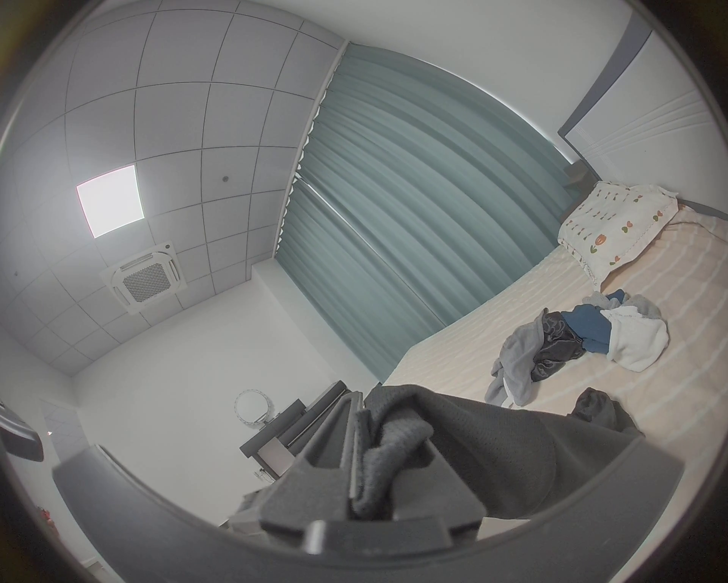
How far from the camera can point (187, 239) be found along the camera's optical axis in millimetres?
1760

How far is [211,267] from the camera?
2.391 meters

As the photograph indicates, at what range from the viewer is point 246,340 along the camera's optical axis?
9.097 ft

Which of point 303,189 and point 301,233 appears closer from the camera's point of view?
point 303,189

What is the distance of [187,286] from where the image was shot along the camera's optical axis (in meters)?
2.241

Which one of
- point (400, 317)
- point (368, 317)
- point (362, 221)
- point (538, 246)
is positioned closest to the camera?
point (538, 246)

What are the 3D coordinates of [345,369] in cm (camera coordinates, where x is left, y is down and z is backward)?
(28.2, 117.2, -287.7)

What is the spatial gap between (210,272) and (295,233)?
1.414 metres

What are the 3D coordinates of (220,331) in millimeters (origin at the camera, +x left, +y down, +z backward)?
(2271, 614, -2654)

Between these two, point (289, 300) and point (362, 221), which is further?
point (289, 300)

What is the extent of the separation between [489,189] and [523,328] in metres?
1.200

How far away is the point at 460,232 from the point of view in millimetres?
1450

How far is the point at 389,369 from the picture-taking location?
273.1 cm

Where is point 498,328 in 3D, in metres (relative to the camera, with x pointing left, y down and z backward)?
(-0.647, 0.175, -0.820)

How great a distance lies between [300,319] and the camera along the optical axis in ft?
9.846

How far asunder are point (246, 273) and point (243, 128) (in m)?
2.384

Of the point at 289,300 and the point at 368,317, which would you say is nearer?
the point at 368,317

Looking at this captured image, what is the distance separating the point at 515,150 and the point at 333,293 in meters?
2.543

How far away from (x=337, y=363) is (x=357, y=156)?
2707mm

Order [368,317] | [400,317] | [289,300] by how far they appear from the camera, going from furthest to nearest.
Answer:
[289,300] > [368,317] > [400,317]

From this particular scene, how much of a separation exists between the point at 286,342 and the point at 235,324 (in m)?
0.898

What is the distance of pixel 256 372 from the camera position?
2589mm

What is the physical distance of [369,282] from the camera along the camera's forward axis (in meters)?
2.270
